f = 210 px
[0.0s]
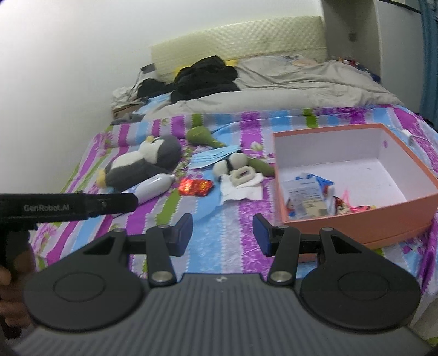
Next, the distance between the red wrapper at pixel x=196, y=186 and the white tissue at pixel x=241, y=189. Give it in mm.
The segment joining the red wrapper at pixel x=196, y=186 and the white tissue at pixel x=241, y=189 has a length of 141 mm.
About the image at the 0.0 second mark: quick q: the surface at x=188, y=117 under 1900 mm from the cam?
yes
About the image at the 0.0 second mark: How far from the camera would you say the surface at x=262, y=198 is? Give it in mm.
Looking through the camera, the surface at x=262, y=198 is about 493 mm away.
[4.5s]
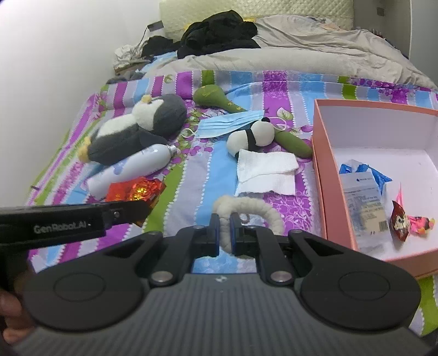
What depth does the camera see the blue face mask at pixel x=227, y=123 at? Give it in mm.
The depth of the blue face mask at pixel x=227, y=123 is 505 mm.
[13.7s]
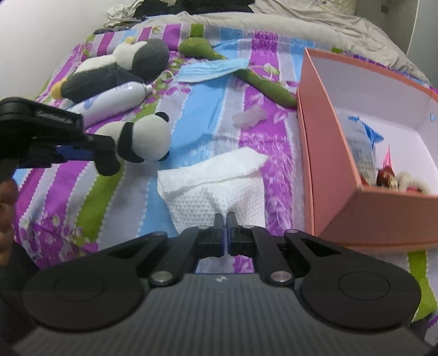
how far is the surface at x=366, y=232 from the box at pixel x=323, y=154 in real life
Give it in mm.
From the box at pixel x=323, y=154 to the surface at x=366, y=232 it is 89 mm.
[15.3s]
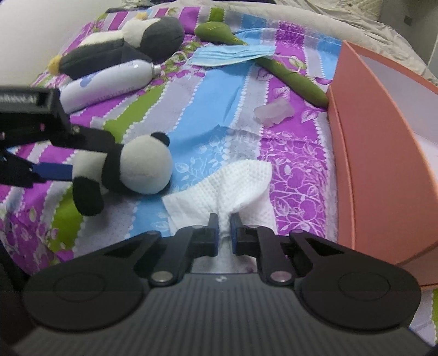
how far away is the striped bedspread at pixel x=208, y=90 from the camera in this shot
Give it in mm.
The striped bedspread at pixel x=208, y=90 lies at roughly 318 mm from the camera.
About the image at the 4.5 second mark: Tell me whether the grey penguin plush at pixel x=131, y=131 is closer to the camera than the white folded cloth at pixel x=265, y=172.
no
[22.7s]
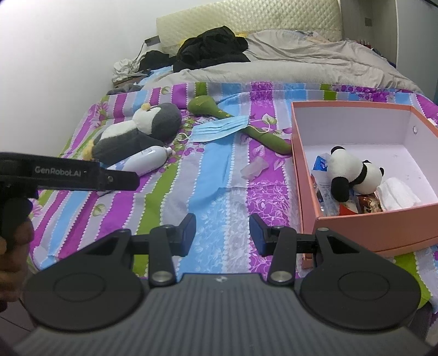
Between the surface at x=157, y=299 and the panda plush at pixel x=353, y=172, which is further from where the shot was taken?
Of the pair the panda plush at pixel x=353, y=172 and the surface at x=157, y=299, the one farther out is the panda plush at pixel x=353, y=172.
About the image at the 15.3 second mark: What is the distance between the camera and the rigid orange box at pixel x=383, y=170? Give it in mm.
The range from the camera to the rigid orange box at pixel x=383, y=170 is 113 mm.
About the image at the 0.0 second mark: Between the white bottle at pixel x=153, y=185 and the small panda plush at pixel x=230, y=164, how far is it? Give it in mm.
The distance from the small panda plush at pixel x=230, y=164 to the white bottle at pixel x=153, y=185 is 243 mm.
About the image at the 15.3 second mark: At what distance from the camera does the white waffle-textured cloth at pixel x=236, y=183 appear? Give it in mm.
The white waffle-textured cloth at pixel x=236, y=183 lies at roughly 165 mm from the camera.
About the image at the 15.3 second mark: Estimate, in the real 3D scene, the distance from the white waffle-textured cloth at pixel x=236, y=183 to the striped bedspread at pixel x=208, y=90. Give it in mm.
A string stretched from the white waffle-textured cloth at pixel x=236, y=183 to the striped bedspread at pixel x=208, y=90 would measure 212 mm.
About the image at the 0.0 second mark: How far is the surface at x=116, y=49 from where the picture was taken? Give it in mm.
From where the picture was taken, the surface at x=116, y=49 is about 1887 mm away.
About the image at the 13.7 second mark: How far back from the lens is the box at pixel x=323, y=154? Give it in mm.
The camera sees the box at pixel x=323, y=154 at a depth of 186 mm.
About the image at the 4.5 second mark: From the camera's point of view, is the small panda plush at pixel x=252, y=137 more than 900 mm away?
no
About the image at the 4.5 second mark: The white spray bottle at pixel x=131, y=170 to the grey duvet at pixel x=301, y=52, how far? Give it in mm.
The estimated distance from the grey duvet at pixel x=301, y=52 to the white spray bottle at pixel x=131, y=170 is 684 mm.
